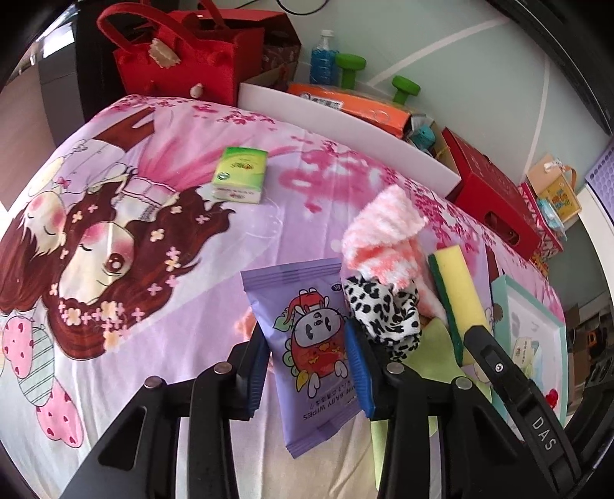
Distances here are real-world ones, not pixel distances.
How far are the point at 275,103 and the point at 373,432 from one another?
1.429 feet

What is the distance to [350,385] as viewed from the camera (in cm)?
11.5

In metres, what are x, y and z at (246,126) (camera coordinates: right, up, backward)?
(-0.084, 0.192, -0.283)

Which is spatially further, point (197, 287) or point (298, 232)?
point (298, 232)

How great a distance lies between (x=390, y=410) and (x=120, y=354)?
0.565 ft

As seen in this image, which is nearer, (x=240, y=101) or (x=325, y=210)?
(x=325, y=210)

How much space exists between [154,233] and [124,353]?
0.104 m

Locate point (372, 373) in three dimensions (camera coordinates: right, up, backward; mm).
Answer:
(24, -39, -75)

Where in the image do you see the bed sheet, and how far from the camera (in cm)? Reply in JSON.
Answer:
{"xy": [153, 238], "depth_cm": 17.1}

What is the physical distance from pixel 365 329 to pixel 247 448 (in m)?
0.115

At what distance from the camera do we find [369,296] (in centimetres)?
11.0

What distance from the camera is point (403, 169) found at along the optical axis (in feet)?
1.135

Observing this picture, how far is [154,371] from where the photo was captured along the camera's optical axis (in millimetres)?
125

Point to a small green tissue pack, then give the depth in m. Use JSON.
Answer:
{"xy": [240, 175], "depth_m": 0.204}

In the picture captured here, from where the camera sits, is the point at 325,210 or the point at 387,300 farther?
the point at 325,210

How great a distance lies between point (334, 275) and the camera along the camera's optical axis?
11.8cm

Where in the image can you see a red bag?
(177,61)

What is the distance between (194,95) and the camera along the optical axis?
0.303 meters

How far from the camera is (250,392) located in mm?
69

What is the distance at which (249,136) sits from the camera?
27.1cm
